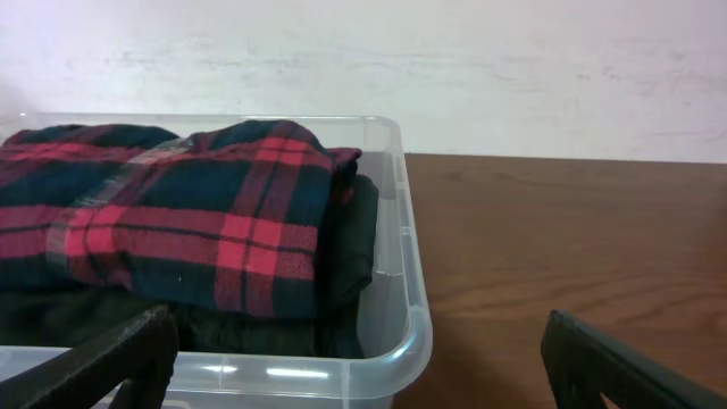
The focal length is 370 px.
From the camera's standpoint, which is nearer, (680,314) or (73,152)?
(73,152)

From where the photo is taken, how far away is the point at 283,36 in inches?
20.62

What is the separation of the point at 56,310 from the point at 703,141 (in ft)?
2.590

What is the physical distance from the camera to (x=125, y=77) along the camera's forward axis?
1.913 feet

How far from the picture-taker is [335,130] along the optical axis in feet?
1.111

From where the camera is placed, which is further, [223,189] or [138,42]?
[138,42]

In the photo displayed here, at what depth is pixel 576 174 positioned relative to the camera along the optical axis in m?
0.555

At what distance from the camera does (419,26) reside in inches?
19.69

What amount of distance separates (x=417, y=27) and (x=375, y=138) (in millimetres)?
247

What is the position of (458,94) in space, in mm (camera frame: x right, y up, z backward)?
(146, 161, -546)

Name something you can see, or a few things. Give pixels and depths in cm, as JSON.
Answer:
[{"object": "pale wall", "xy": [454, 68], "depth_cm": 52.6}, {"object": "plaid shirt", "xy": [172, 216], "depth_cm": 18.5}]

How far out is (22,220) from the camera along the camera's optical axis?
0.190 m

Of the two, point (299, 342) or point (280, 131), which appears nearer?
point (299, 342)

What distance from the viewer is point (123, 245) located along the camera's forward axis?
17.8 centimetres

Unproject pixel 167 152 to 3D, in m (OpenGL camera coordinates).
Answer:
(-0.129, 0.034, -0.246)

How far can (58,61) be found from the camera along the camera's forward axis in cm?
57.9

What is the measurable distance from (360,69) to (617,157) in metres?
0.430

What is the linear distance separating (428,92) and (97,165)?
440 millimetres
